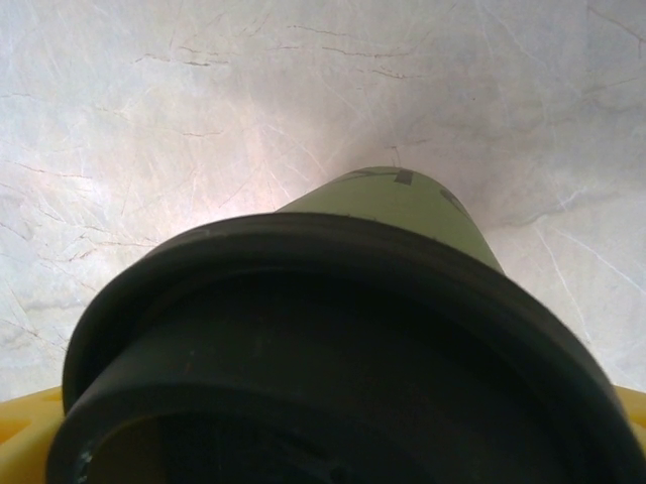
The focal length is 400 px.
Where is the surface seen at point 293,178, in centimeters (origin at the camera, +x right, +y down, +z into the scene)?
(-1.0, -2.6, 15.8)

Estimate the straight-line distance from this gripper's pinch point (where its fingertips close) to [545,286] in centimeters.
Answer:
10.2

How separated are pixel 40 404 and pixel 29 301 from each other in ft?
0.640

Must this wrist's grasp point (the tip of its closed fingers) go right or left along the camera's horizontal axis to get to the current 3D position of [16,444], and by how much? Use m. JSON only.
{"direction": "left", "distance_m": 0.049}

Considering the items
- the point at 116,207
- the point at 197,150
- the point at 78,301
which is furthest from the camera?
the point at 78,301

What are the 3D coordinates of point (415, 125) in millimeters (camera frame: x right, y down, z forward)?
(34, -41, 138)

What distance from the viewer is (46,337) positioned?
238 millimetres

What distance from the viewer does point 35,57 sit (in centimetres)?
16.7

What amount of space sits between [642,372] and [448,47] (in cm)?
14.1

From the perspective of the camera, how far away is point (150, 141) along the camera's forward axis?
0.168 meters

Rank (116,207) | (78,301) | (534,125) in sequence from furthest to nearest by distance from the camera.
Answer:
(78,301) > (116,207) > (534,125)

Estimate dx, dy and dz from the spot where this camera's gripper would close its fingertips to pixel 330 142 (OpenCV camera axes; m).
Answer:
(0.003, -0.073, 0.055)

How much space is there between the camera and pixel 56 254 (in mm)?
209

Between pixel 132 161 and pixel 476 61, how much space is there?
0.143m

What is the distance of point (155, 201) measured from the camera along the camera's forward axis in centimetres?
17.9

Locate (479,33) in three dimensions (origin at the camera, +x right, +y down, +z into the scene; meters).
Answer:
(0.051, -0.066, 0.123)

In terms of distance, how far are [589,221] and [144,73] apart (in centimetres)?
17.5

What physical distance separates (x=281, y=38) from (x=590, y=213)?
0.123 meters

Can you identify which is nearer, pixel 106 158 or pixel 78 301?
pixel 106 158

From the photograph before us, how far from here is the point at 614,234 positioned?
0.442ft

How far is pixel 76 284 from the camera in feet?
0.701

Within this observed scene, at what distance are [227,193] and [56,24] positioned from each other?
9.6cm

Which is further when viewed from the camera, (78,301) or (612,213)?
(78,301)

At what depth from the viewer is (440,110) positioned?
0.134 m

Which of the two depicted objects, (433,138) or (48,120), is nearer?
(433,138)

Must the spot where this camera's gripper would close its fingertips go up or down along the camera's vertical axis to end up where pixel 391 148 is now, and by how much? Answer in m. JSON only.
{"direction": "up", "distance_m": 0.069}

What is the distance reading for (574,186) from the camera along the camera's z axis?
0.434ft
